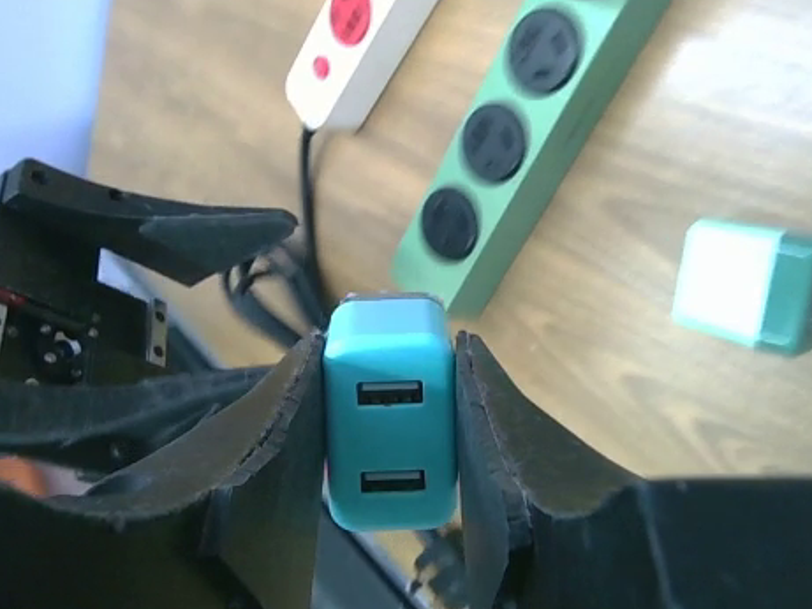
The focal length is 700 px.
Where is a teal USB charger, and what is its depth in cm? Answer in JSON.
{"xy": [390, 437], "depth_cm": 13.0}
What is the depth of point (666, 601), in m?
0.031
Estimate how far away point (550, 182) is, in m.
0.312
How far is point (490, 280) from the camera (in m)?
0.338
